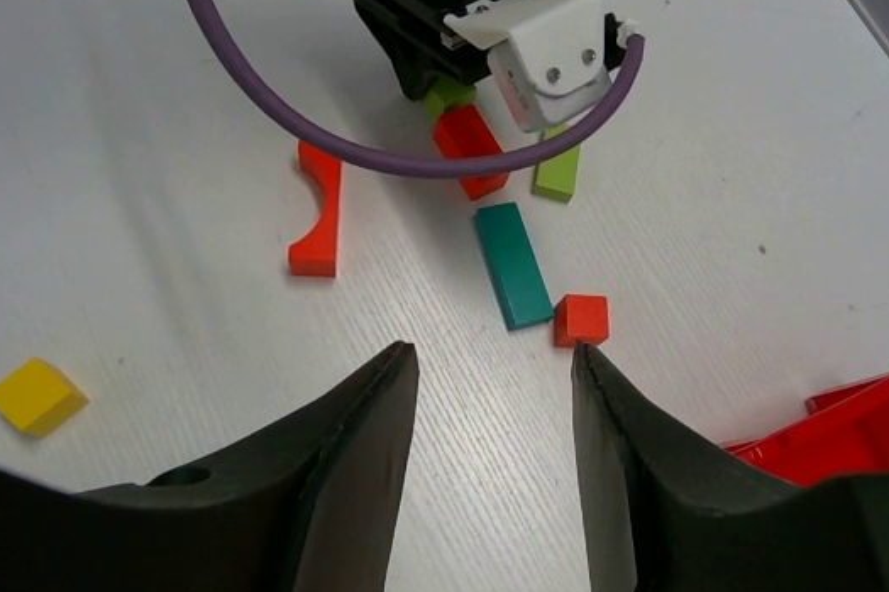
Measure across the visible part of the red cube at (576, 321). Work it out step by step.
Real size ≈ 3.2 cm
Opposite edges: (552, 321), (608, 321)
Size in the image = 608 - 552 = 56 px
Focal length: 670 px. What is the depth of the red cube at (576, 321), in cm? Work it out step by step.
Depth = focal length · real size / size in the image = 670 · 3.2 / 56 = 38.3 cm
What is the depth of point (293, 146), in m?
0.396
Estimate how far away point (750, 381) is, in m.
0.415
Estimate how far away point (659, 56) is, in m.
0.486
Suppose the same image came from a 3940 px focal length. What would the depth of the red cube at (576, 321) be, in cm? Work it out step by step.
Depth = focal length · real size / size in the image = 3940 · 3.2 / 56 = 225.1 cm
